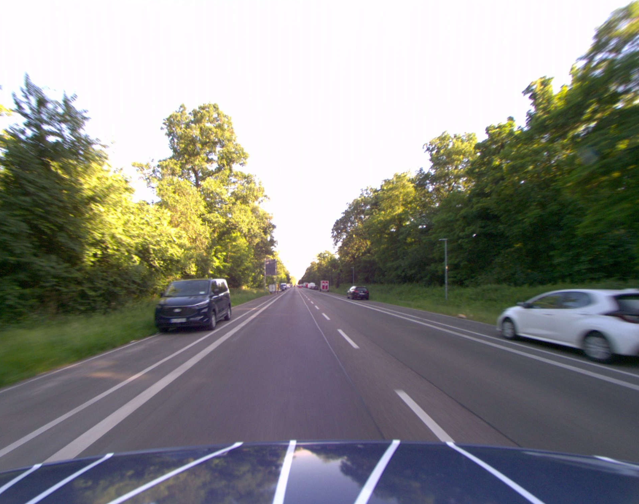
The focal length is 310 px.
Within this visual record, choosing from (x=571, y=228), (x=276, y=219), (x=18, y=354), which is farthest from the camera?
(x=276, y=219)

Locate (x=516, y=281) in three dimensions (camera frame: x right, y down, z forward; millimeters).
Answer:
(14520, 2349, 24047)

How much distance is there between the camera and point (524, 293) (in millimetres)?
18726

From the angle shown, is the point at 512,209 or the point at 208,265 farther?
the point at 208,265

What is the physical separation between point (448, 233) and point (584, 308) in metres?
23.8

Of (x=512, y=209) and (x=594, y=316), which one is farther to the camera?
(x=512, y=209)

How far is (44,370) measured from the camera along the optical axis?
18.3 ft

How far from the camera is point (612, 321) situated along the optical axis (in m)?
6.26

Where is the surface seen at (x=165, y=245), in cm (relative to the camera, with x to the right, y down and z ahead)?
(-1070, -41, 2035)

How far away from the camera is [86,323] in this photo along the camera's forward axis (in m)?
12.5

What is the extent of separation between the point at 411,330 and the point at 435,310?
841cm

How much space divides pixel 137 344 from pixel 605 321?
11747 millimetres

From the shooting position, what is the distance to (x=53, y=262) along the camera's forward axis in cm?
1114

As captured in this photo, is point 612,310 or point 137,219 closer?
point 612,310

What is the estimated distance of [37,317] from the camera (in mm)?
11093

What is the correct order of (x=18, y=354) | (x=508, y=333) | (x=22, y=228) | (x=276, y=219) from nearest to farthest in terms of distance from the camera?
1. (x=18, y=354)
2. (x=508, y=333)
3. (x=22, y=228)
4. (x=276, y=219)

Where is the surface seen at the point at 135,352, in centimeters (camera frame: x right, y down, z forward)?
(-502, 273, 763)

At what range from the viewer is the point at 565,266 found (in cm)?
2270

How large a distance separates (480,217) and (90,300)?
30.5 m

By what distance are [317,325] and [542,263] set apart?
20.3 meters

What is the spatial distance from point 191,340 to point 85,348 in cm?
289

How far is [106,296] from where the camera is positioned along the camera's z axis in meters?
15.3

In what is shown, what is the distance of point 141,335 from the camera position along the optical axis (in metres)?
9.64
